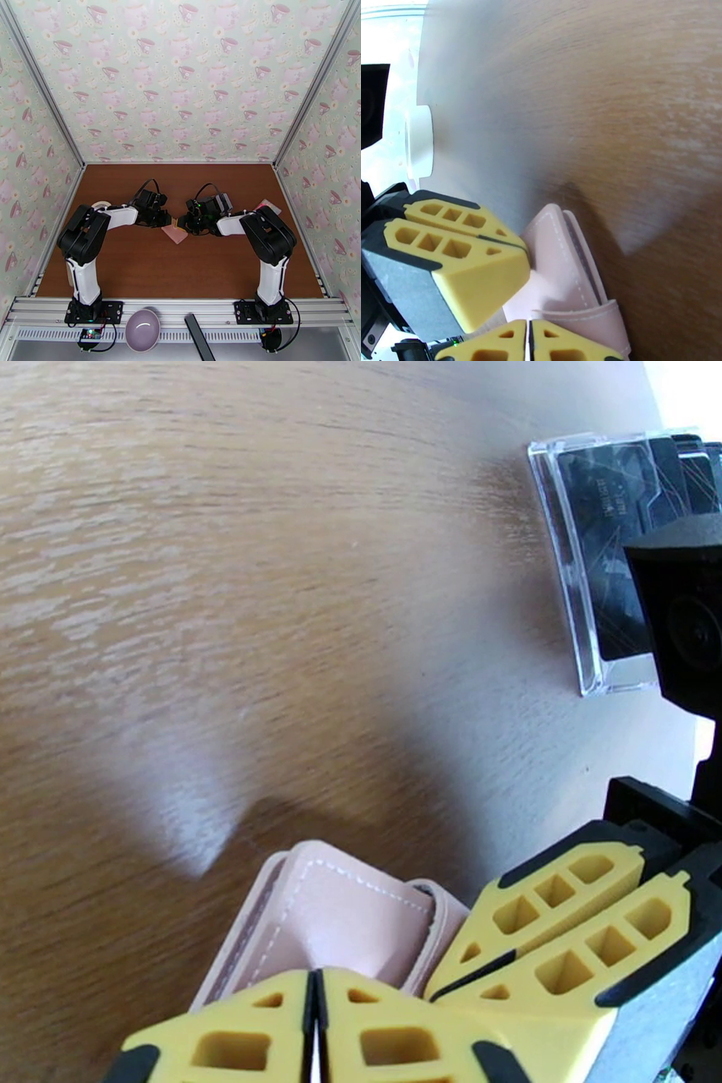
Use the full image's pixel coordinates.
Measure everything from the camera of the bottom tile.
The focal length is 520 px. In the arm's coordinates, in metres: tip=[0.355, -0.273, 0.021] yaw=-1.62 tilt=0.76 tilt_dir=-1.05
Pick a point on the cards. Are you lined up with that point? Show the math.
Cards: pixel (614, 497)
Where the gripper would land if lowered vertically: (320, 967)
Error right in the picture ~ 0.130 m
Error up in the picture ~ 0.128 m
Picture right, in the arm's axes = (cos(yaw), sin(yaw)) = (cos(-1.62), sin(-1.62)) = (-0.049, -0.999)
Picture up, in the arm's axes = (-sin(yaw), cos(yaw)) = (0.999, -0.049)
Move = error right * picture right + error up * picture up = 0.130 * (-0.049, -0.999) + 0.128 * (0.999, -0.049) = (0.122, -0.136) m
New position = tip + move = (0.355, -0.273) + (0.122, -0.136) = (0.477, -0.409) m
Distance to move = sqrt(0.122**2 + (-0.136)**2) = 0.183 m
Lined up (within 0.02 m)? 0.183 >= 0.02, so no
